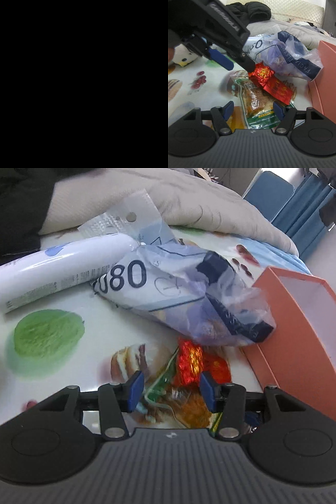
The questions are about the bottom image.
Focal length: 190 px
**Question:** Does the orange box seen at (328, 333) fall at a range of less than 0.2 metres from the camera? Answer in JSON.
**Answer:** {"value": false}

**Question:** How much distance separates the camera from the red foil snack packet seen at (193, 364)? (Unit: m) Answer in JSON.
**Answer:** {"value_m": 0.200}

**Question:** Say how far the red foil snack packet seen at (193, 364) is from the orange box seen at (328, 333). (Unit: m) Answer in JSON.
**Answer:** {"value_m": 0.433}

**Question:** Between the plastic bag seen at (187, 297) and the white tube seen at (64, 269), what's the distance? (Unit: m) Answer in JSON.
**Answer:** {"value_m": 0.149}

**Question:** Which object has the greater depth, pixel (137, 278) or pixel (149, 334)? Answer in JSON.
**Answer:** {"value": "pixel (149, 334)"}

**Question:** Please tell me whether pixel (142, 182) or pixel (317, 340) is farther from the camera. Answer in JSON.
**Answer:** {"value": "pixel (142, 182)"}

**Question:** Compare pixel (111, 266) with the white tube seen at (64, 269): which one is closer to the camera? Answer in JSON.
**Answer:** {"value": "white tube seen at (64, 269)"}

**Question:** Is it the plastic bag seen at (187, 297) or pixel (238, 359) that's farther from the camera? Answer in JSON.
**Answer:** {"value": "pixel (238, 359)"}

